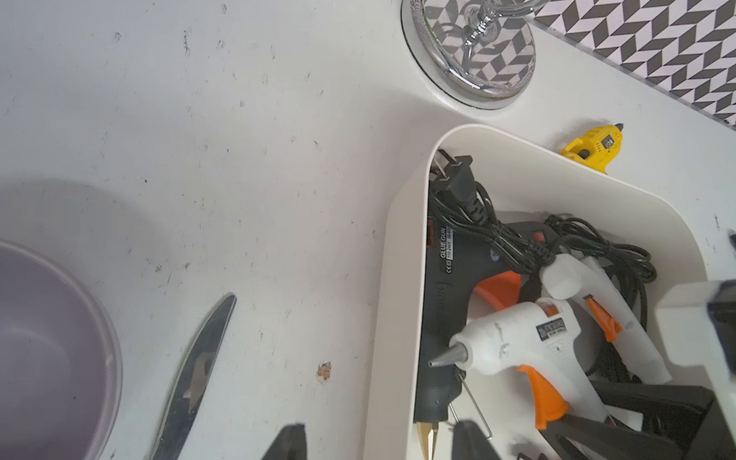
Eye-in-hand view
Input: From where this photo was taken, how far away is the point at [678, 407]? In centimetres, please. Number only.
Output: 21.2
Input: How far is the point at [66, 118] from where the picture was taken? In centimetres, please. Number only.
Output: 22.2
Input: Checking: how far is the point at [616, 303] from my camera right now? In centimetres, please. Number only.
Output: 27.8
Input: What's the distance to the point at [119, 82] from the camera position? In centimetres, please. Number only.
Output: 24.0
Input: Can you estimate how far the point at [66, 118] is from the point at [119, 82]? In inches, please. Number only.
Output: 1.6
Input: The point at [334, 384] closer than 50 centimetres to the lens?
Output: Yes
